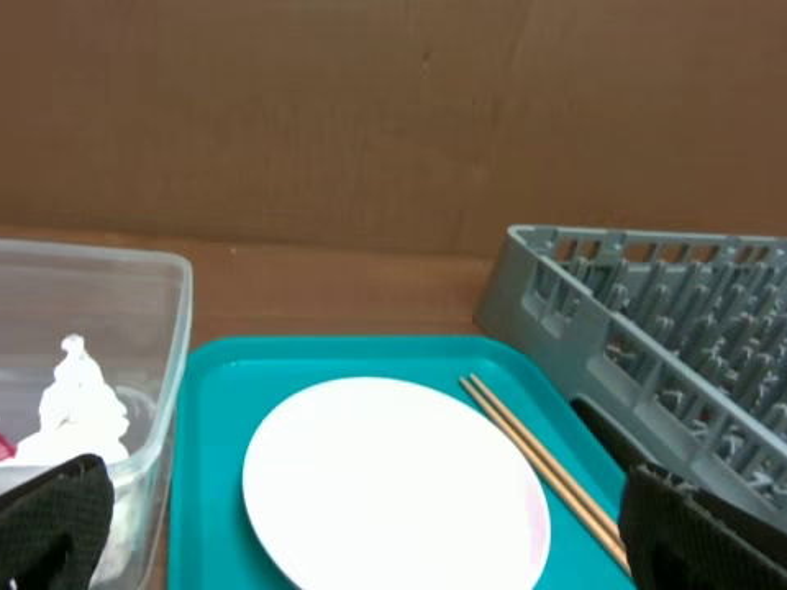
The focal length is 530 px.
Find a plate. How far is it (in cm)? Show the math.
Pixel: (394, 499)
Edges: (243, 483), (538, 483)
Size in pixels = 538 − 243 = 295 px
Real size ≈ 18.4 cm
Distance from the camera = focal length × real size / size in pixels = 530 × 18.4 / 295 = 33.1 cm
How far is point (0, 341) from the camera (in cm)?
35.0
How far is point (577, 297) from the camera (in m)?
0.44
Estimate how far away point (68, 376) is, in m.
0.29
